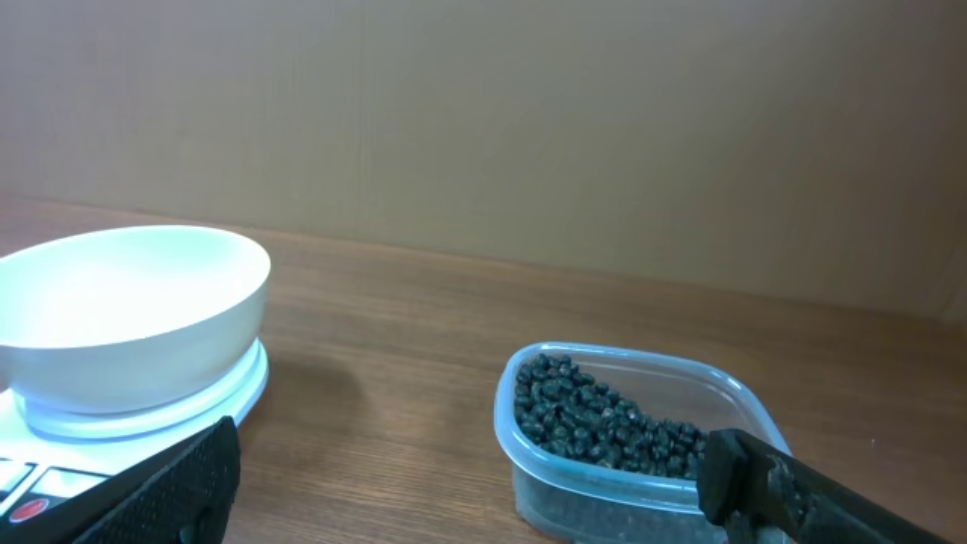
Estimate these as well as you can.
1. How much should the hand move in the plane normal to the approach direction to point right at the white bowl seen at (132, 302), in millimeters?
264 mm left and 103 mm down
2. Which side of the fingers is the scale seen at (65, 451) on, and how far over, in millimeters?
237 mm left
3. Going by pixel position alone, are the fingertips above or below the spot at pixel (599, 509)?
above
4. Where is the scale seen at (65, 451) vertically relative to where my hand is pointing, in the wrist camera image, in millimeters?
138 mm down
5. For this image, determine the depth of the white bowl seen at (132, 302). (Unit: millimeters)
around 367 mm
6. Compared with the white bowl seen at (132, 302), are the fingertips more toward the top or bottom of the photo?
bottom
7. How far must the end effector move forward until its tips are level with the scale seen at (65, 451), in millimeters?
around 136 mm
